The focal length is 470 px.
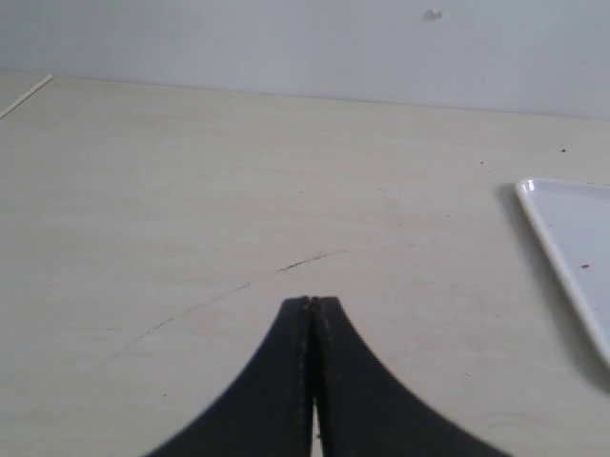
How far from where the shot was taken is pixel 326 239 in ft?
1.372

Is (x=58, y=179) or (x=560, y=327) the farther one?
(x=58, y=179)

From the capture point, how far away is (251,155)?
535mm

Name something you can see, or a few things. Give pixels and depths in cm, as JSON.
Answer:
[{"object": "tray", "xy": [572, 239], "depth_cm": 43.8}, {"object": "thin dark scratch", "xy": [313, 259], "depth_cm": 39.4}]

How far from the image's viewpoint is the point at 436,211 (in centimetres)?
46.5

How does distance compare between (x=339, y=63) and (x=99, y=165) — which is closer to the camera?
(x=99, y=165)

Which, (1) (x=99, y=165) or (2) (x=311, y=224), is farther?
(1) (x=99, y=165)

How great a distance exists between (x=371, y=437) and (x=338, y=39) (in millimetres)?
638

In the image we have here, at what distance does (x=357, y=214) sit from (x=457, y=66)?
0.333m

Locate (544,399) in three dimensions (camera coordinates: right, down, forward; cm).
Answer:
(15.2, 12.1, 29.9)

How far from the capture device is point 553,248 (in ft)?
1.367

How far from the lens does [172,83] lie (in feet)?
2.273

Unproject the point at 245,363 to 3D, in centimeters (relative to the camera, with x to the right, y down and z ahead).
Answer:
(-3.8, 10.2, 30.6)

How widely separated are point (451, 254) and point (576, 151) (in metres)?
0.303

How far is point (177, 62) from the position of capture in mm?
673

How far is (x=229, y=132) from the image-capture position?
579 millimetres

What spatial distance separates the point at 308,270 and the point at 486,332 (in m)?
0.140

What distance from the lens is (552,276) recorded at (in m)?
0.396
